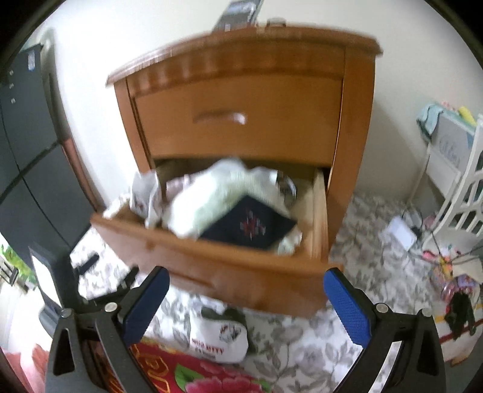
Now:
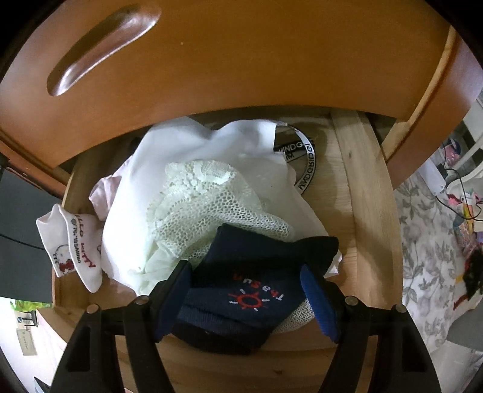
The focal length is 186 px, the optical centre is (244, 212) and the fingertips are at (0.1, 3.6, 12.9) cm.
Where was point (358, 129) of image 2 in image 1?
[317, 179]
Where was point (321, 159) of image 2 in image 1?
[301, 198]
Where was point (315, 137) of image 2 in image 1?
[299, 187]
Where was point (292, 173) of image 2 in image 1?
[282, 197]
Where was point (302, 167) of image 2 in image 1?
[289, 200]
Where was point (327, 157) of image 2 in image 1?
[304, 198]
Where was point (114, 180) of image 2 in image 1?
[190, 179]
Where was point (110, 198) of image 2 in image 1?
[185, 187]
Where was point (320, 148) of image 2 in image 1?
[300, 193]
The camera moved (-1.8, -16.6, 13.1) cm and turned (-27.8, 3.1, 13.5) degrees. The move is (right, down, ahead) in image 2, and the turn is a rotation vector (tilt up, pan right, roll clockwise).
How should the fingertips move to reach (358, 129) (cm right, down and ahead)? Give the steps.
In image 1: (317, 179)
Lens distortion: too large to triangulate
Depth by eye: about 13.5 cm
Right of the camera: about 10.5 cm
Down from the camera: about -7.7 cm
From the fingertips = (right, down, depth) - fingertips = (10.5, -7.7, 13.5) - (0.1, 3.6, 12.9) = (10.4, -11.3, 0.6) cm
Between the fingers? no
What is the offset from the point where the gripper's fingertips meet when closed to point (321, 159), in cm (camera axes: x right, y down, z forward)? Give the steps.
In image 1: (301, 198)
Lens distortion: small
With the camera's turn undone = (301, 198) rotated by (27.8, -3.1, -13.5) degrees = (282, 82)
Disparity in y = 82 - 159 = -77 px
Pixels from centre = 82 - 212 = -130 px
Depth = (focal length * move down - pixels from centre * move ahead) / disparity = (186 * (-16.6) - (-130) * 13.1) / (-77) = (-3087.6 - (-1703)) / (-77) = -1384.6 / (-77) = 18.0 cm
Right of the camera: about 8.3 cm
Down from the camera: about -5.7 cm
From the fingertips = (right, down, depth) - fingertips = (8.3, -5.7, 18.0) - (0.1, 3.6, 12.9) = (8.2, -9.3, 5.1) cm
Between the fingers? no
